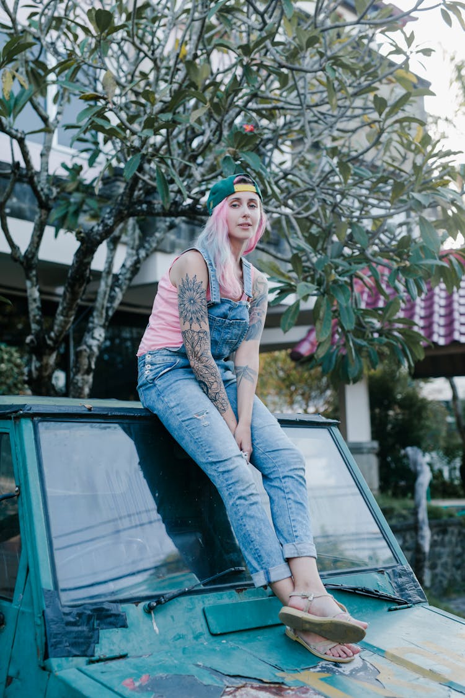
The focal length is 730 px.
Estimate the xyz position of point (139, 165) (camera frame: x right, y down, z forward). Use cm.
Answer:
(-67, -133, 532)

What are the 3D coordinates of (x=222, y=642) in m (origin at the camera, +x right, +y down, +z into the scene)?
(-0.03, 0.95, 2.37)

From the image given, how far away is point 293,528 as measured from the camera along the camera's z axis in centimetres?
254

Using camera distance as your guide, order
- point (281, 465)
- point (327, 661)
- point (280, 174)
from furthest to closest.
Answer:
point (280, 174), point (281, 465), point (327, 661)

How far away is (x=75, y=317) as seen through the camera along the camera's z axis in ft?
29.6

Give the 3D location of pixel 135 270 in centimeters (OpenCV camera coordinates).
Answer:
(-78, -63, 591)

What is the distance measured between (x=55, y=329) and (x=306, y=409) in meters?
13.4

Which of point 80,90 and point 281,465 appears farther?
point 80,90

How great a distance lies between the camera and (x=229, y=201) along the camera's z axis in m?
2.96

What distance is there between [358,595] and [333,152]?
3.95 metres

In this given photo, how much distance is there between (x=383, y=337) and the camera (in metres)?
5.38

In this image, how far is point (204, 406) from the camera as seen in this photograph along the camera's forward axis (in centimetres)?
271

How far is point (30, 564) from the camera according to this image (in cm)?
227

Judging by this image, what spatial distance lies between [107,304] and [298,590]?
3770 mm

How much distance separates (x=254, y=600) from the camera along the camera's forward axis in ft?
8.41

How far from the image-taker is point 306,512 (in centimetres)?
262

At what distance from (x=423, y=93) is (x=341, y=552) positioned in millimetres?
3523

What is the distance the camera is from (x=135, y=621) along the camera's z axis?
2.29 meters

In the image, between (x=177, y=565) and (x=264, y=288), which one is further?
(x=264, y=288)

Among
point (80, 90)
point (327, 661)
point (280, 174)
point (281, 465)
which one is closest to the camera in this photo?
point (327, 661)

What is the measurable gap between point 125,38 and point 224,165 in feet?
5.50

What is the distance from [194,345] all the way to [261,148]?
399 cm

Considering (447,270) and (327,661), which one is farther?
(447,270)
